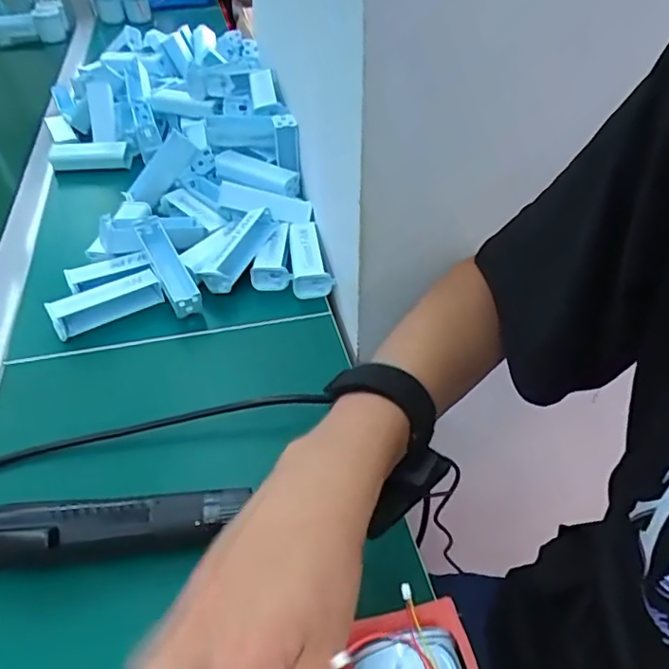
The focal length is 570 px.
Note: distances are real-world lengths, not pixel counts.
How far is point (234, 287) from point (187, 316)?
0.056 m

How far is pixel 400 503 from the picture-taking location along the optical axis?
32.0 cm

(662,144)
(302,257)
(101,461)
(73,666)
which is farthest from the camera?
(302,257)

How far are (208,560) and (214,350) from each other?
321 mm

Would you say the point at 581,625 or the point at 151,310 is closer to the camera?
the point at 581,625

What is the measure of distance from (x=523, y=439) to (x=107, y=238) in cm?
55.6

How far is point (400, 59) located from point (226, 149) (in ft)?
1.247

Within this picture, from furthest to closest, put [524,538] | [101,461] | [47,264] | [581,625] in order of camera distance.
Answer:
[47,264] > [524,538] > [101,461] > [581,625]

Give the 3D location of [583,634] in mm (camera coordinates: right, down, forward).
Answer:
(162, 196, 369)

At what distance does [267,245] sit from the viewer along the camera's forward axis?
1.980ft

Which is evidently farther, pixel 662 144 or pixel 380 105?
pixel 380 105

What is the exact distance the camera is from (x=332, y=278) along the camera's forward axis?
0.566 meters

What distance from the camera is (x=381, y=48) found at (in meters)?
0.356

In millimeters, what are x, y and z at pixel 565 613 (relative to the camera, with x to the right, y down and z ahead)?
(160, 193, 392)

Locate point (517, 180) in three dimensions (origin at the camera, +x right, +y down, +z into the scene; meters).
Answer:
(0.168, -0.141, 0.518)

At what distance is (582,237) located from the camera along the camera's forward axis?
0.956ft

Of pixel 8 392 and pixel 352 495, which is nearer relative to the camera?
pixel 352 495

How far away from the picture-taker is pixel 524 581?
1.479ft

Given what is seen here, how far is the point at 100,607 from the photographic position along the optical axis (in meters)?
0.338

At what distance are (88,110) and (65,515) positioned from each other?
836 millimetres

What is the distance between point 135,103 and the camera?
2.782 ft

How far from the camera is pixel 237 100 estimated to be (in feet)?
2.480

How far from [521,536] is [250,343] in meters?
0.465
